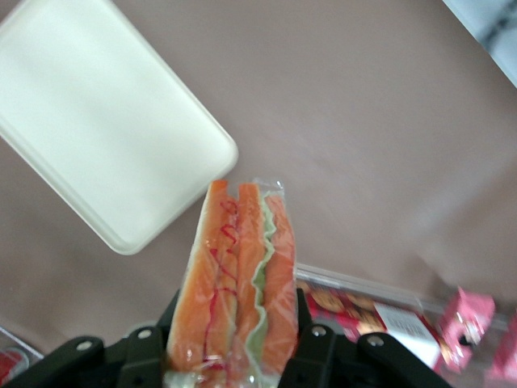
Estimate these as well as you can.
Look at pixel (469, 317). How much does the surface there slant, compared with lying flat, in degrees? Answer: about 3°
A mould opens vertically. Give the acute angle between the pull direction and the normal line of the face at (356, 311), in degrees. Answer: about 88°
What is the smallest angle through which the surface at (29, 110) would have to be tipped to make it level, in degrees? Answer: about 0°
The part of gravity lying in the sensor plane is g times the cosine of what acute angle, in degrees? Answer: about 82°
